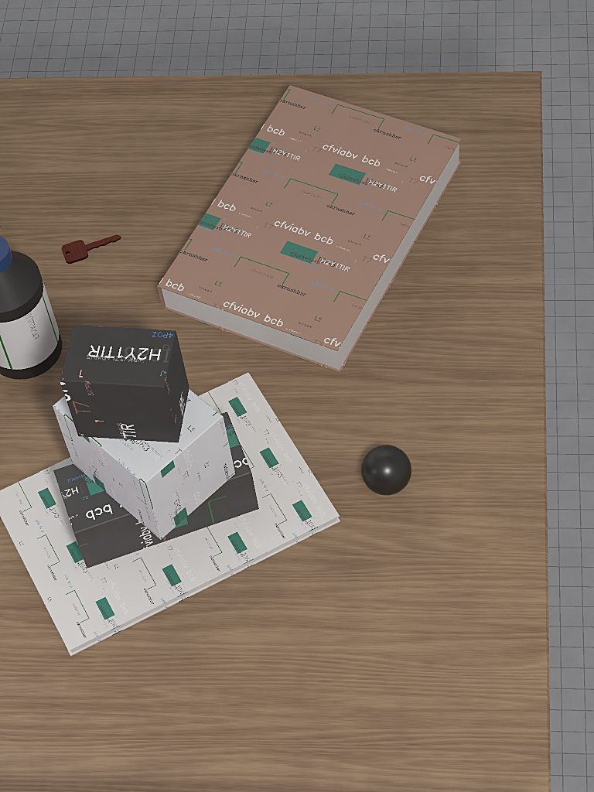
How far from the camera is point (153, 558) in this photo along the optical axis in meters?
1.453

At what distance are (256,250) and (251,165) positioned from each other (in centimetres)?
9.5

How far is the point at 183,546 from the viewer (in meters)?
1.457

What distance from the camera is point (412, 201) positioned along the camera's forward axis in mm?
1603

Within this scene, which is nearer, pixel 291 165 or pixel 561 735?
pixel 291 165

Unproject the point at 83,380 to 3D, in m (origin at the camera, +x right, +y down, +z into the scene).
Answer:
(-0.149, -0.011, 1.296)

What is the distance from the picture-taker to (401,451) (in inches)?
57.52

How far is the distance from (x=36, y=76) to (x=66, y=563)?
1.688 meters

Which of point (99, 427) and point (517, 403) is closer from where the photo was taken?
point (99, 427)

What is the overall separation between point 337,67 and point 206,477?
1.669m

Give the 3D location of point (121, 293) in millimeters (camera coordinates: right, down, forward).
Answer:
(-152, -89, 1614)

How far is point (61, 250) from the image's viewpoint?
5.404 feet

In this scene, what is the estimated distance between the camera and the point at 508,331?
1.557 m

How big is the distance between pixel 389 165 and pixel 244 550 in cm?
38.7

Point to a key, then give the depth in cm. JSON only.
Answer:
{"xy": [82, 249], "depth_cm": 164.1}

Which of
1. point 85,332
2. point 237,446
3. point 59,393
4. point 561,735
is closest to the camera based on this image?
point 85,332

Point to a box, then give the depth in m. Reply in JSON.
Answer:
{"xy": [125, 383], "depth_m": 1.292}

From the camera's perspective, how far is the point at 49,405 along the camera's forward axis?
1.554 meters

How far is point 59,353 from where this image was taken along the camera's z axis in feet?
5.183
